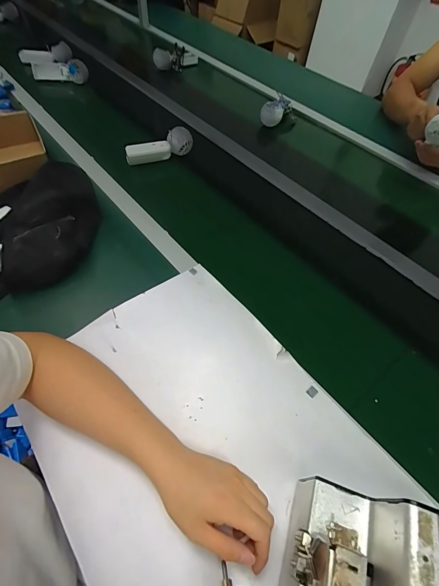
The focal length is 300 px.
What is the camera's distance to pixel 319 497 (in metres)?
0.292

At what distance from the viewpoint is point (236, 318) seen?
1.554 ft

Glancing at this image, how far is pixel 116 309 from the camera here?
48.8 centimetres

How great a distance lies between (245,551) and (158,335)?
0.284 metres

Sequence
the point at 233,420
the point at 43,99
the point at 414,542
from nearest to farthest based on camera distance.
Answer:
1. the point at 414,542
2. the point at 233,420
3. the point at 43,99

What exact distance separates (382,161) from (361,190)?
14.1cm

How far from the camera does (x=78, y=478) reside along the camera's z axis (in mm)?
367

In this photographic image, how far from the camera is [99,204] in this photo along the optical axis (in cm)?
62.6

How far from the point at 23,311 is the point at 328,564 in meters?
0.544

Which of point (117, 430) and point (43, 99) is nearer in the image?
point (117, 430)

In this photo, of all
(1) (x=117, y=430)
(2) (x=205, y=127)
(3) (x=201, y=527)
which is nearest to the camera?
(3) (x=201, y=527)

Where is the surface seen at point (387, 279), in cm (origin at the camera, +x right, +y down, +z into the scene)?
(34.6, -2.7, 61.1)

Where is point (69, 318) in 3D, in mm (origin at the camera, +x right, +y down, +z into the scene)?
(-272, 46, 539)

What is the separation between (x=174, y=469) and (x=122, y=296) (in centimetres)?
32.7

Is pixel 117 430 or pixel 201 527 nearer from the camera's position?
pixel 201 527

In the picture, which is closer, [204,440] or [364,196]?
[204,440]

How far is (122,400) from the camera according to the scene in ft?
1.231

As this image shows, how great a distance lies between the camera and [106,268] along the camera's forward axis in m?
0.551

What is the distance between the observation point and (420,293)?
1.916ft

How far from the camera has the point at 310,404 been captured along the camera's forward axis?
418mm

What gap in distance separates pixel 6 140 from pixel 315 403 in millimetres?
1017

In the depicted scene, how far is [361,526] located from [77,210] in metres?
0.638

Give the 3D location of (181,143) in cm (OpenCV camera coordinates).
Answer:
(-9.6, -37.8, 75.3)
